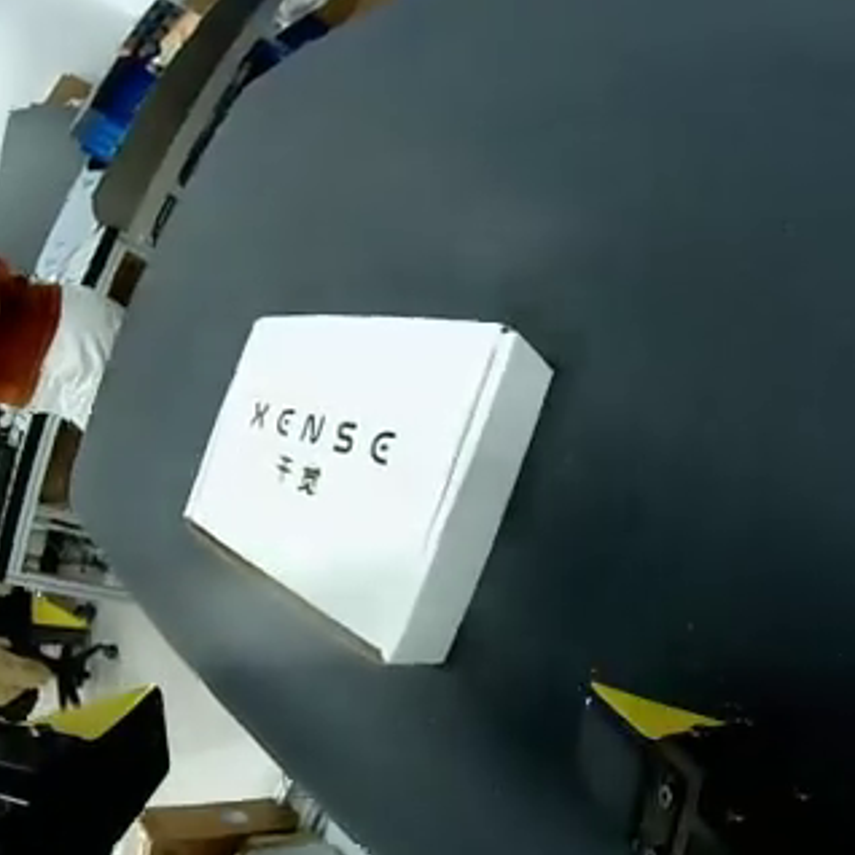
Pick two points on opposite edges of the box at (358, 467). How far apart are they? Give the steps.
Actual span ~ 13.5 cm
Opposite edges: (309, 602), (414, 317)
Apparent span = sqrt((414 - 309)**2 + (602 - 317)**2) = 304 px
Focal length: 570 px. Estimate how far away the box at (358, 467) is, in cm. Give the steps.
Depth = focal length * actual span / apparent span = 570 * 13.5 / 304 = 25.3 cm
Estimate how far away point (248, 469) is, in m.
0.305
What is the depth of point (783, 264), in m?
0.167
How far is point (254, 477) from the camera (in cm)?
29.9
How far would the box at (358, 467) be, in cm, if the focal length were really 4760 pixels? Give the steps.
Depth = focal length * actual span / apparent span = 4760 * 13.5 / 304 = 211.4 cm
